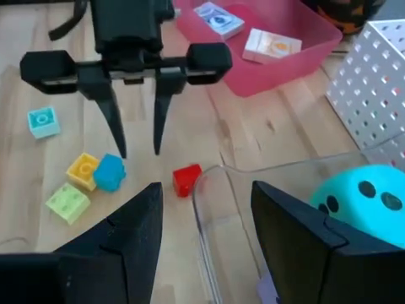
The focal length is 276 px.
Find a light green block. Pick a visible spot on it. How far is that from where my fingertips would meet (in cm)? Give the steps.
Where the fingertips would meet: at (213, 197), depth ≈ 10.9 cm
Light green block: at (68, 203), depth ≈ 29.2 cm
Ahead = object depth − fingertip depth = 29.2 − 10.9 = 18.3 cm
Right of the fingertips ≈ -13.7 cm
Down from the fingertips ≈ 3.7 cm
Straight-line distance = √(ahead² + right² + down²) = √(18.3² + (-13.7)² + 3.7²) = 23.2 cm
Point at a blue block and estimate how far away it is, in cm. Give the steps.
Position in the image: (110, 171)
Opposite edges: (98, 166), (123, 180)
Apparent size = √((123 − 98)² + (180 − 166)²) = 29 px
True size ≈ 3.3 cm
Distance = focal length × true size / apparent size = 276 × 3.3 / 29 = 31.4 cm
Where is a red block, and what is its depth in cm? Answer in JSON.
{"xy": [186, 179], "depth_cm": 30.4}
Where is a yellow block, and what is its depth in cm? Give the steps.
Position in the image: (83, 170)
Opposite edges: (78, 185), (92, 156)
Apparent size = √((92 − 78)² + (185 − 156)²) = 32 px
True size ≈ 3.6 cm
Distance = focal length × true size / apparent size = 276 × 3.6 / 32 = 31.1 cm
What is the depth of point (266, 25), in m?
0.535
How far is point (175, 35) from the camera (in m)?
0.502
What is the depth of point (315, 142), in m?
0.380
